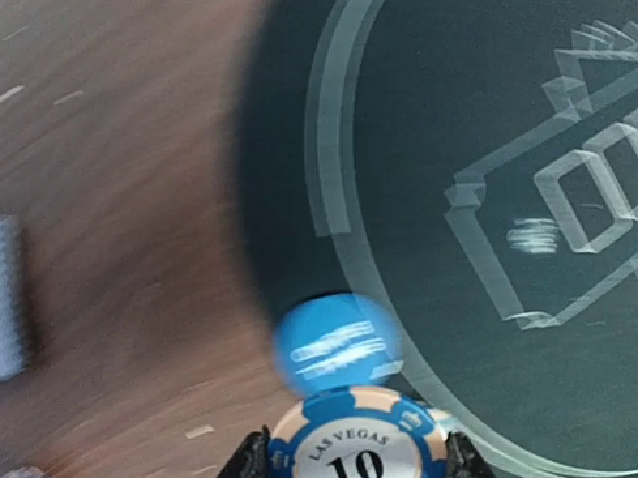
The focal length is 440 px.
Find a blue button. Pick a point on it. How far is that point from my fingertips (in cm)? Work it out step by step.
Where the fingertips would meet: pixel (356, 456), depth ≈ 9.3 cm
Blue button: pixel (335, 345), depth ≈ 19.4 cm
Ahead = object depth − fingertip depth = 19.4 − 9.3 = 10.1 cm
Right of the fingertips ≈ -0.8 cm
Down from the fingertips ≈ 0.0 cm
Total distance = √(ahead² + right² + down²) = √(10.1² + (-0.8)² + 0.0²) = 10.1 cm
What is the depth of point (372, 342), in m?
0.195
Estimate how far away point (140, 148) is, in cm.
20.9
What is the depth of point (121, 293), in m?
0.201
